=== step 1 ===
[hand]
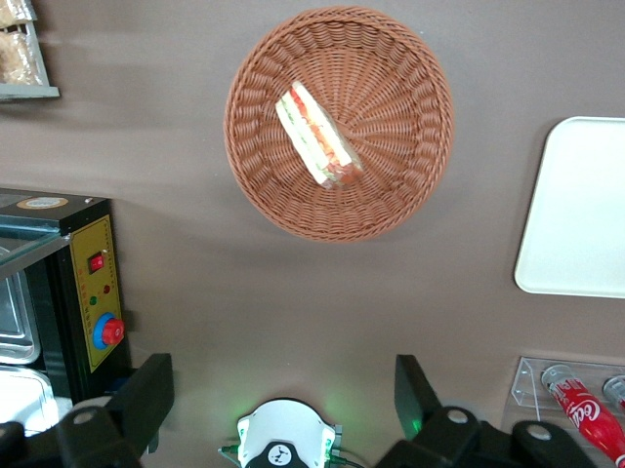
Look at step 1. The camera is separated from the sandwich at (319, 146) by 43.8 cm.
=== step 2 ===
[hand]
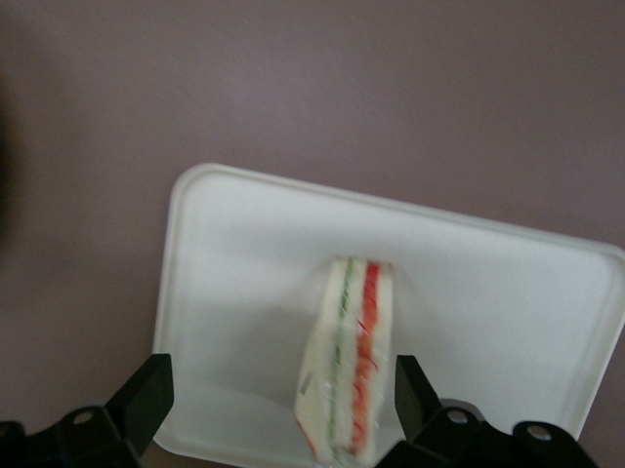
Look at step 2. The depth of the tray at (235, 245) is 31.3 cm.
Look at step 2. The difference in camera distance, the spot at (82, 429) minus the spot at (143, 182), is -20.9 cm.
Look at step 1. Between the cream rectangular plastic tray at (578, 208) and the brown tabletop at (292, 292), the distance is 45.0 cm.
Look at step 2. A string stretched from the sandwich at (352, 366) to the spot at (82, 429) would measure 20.0 cm.
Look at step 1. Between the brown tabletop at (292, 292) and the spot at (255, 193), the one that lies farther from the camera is the brown tabletop at (292, 292).
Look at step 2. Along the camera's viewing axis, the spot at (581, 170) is 29.2 cm out.
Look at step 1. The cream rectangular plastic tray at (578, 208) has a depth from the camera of 54.9 cm.
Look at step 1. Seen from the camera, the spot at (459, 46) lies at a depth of 48.8 cm.
